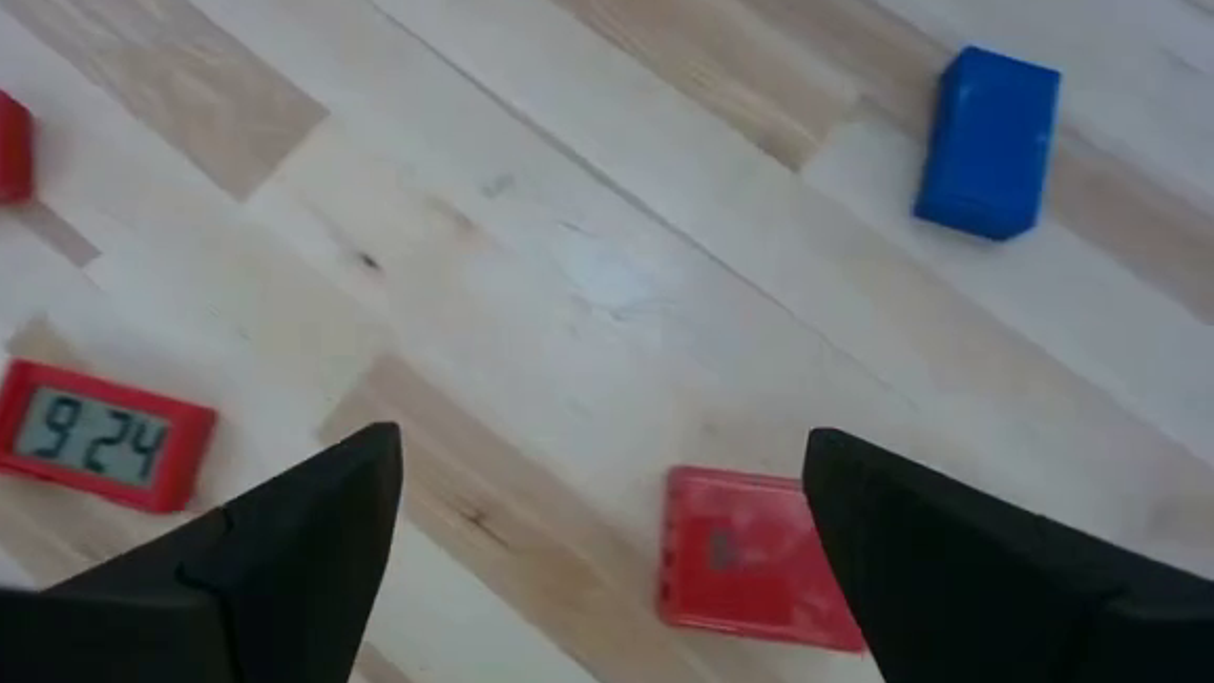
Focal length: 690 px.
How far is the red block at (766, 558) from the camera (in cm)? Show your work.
Real size ≈ 4.4 cm
Edges: (755, 637), (778, 477)
Size in the image = sqrt((778 - 755)^2 + (637 - 477)^2) = 162 px
Distance from the camera = focal length * real size / size in the image = 690 * 4.4 / 162 = 18.7 cm
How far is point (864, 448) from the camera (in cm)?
9.6
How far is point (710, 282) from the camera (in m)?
0.237
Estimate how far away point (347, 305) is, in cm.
23.3
